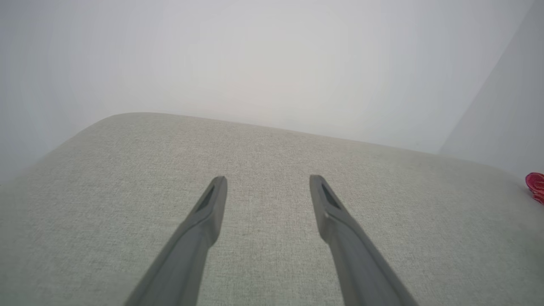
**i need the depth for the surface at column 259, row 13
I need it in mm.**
522 mm

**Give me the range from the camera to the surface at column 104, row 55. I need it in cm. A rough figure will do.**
57 cm

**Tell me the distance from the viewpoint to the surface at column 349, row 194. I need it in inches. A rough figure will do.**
12 in

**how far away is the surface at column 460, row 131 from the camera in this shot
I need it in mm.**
721 mm

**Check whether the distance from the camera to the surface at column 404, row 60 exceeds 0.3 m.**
yes

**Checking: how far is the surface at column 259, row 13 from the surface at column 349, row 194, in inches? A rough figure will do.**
20 in

